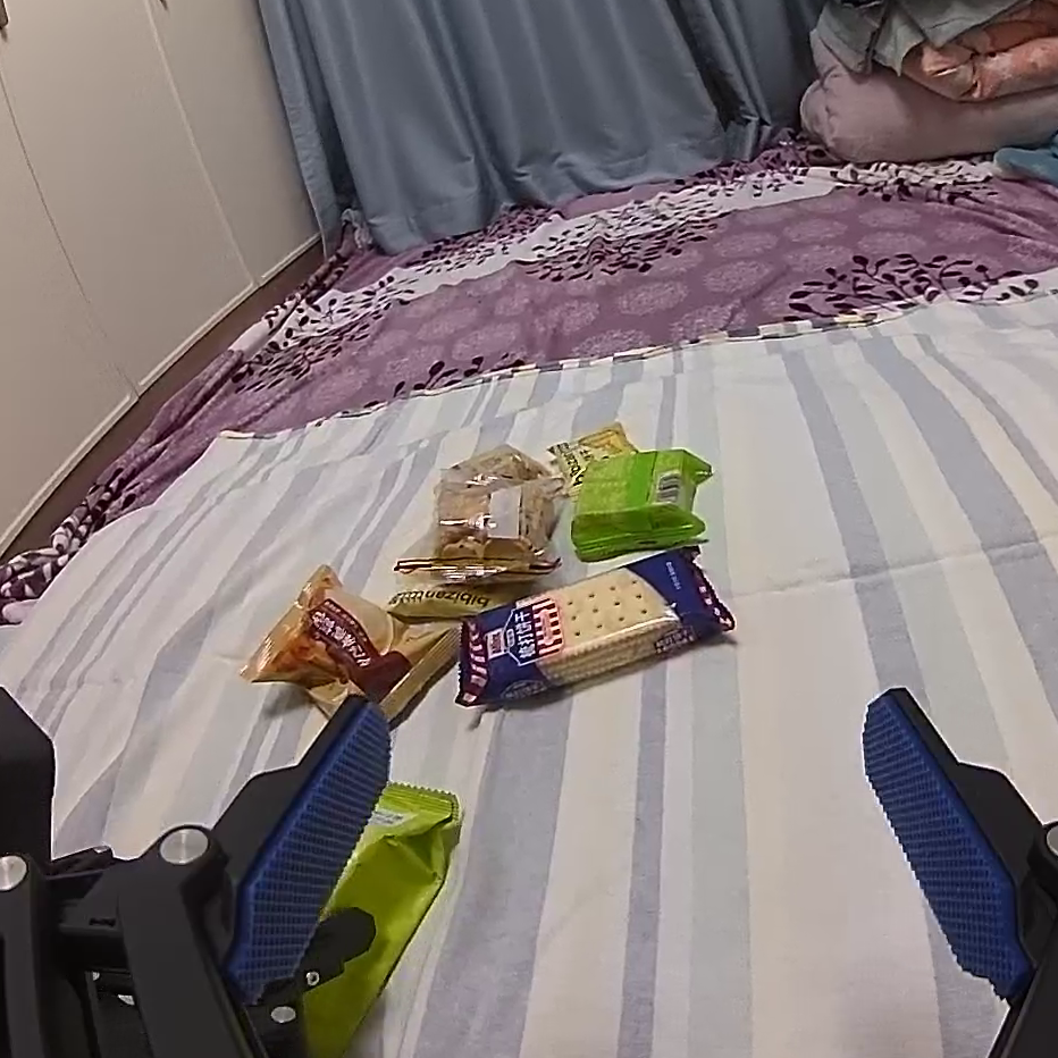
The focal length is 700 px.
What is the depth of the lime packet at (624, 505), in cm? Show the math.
Physical span ≈ 6.4 cm
Edges: (574, 513), (695, 495)
Span in the image = √((695 - 574)² + (513 - 495)²) = 122 px
Distance = focal length · physical span / span in the image = 700 · 6.4 / 122 = 36.7 cm
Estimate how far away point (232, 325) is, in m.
1.17
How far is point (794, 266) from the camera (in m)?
0.88
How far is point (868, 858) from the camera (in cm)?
20.3
